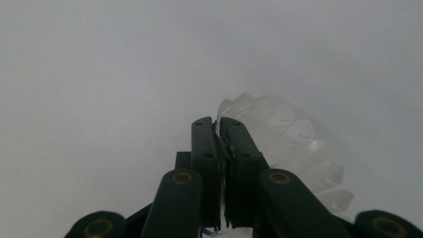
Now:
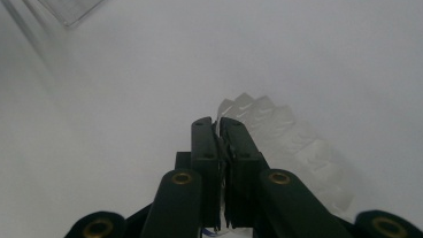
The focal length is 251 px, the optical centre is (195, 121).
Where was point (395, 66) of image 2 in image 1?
[278, 77]
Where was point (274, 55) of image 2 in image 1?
[146, 80]
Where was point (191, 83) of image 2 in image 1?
[57, 127]
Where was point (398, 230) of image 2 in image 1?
on the gripper
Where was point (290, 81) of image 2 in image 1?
[167, 110]
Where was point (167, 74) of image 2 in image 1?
[28, 118]
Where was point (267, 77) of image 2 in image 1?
[141, 109]
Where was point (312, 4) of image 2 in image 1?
[185, 6]
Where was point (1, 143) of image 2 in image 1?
out of view
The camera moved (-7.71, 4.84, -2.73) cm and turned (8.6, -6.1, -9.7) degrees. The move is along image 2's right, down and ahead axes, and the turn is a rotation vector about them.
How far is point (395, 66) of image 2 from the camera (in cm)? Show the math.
In image 1: (278, 77)
Lens distortion: small
With the camera's turn undone = (278, 77) rotated by (-8.6, 6.1, 9.7) degrees = (311, 131)
Disparity in x = 311 - 395 = -84 px
Pixels from centre = 311 - 195 = 116 px
Depth = (focal length * move right - pixels from centre * move ahead) / disparity = (251 * (-7.71) - 116 * (-2.73)) / (-84) = (-1935.21 - (-316.68)) / (-84) = -1618.53 / (-84) = 19.3 cm
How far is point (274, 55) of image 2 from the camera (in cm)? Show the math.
In image 1: (146, 80)
Lens distortion: small
With the camera's turn undone = (146, 80) rotated by (-8.6, 6.1, 9.7) degrees = (178, 113)
Disparity in x = 178 - 274 = -96 px
Pixels from centre = 178 - 195 = -17 px
Depth = (focal length * move right - pixels from centre * move ahead) / disparity = (251 * (-7.71) - (-17) * (-2.73)) / (-96) = (-1935.21 - 46.41) / (-96) = -1981.62 / (-96) = 20.6 cm
